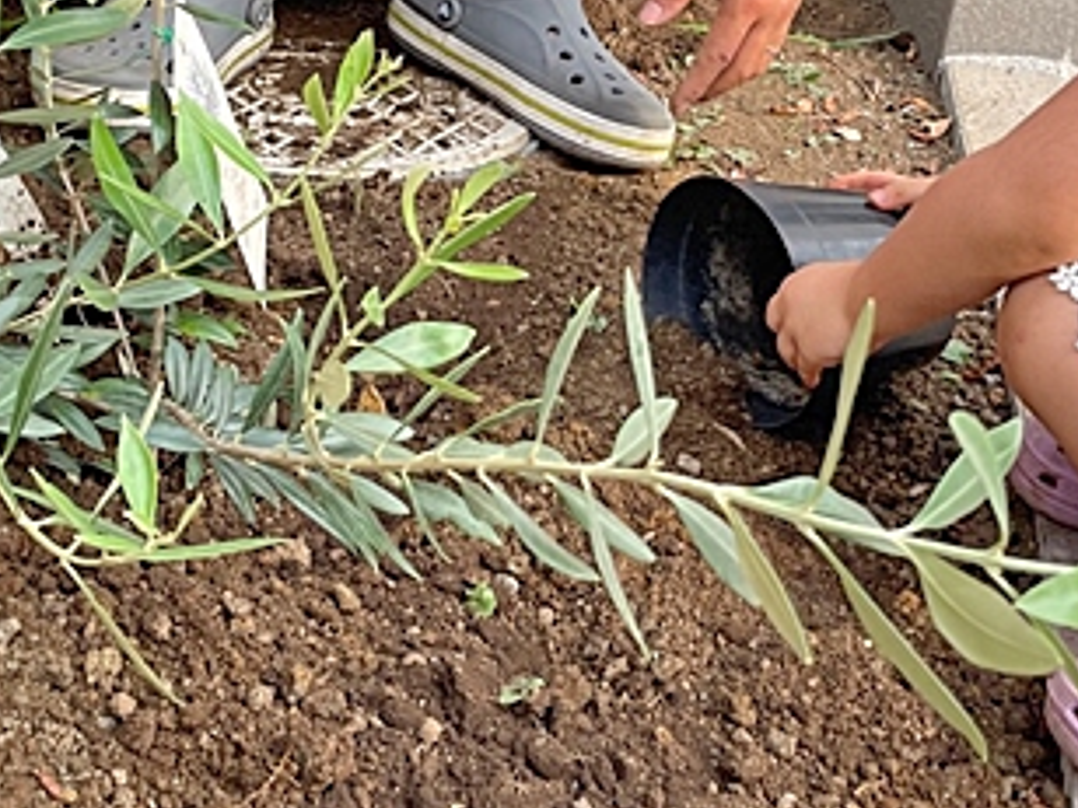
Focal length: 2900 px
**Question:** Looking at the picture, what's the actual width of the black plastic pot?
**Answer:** The breadth of the black plastic pot is about 16 centimeters.

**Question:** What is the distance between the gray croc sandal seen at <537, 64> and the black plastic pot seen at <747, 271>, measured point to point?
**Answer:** The vector from the gray croc sandal seen at <537, 64> to the black plastic pot seen at <747, 271> has a length of 26 centimeters.

